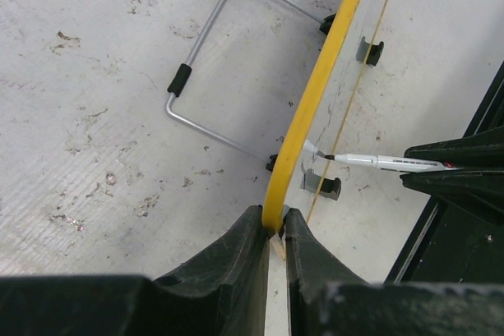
The marker located at (392, 163) lies ahead of the gripper tips, along the gripper axis, by 3.0 inches.
Measured left/right from the fingertips, the marker located at (392, 163) sits 3.0 inches right.
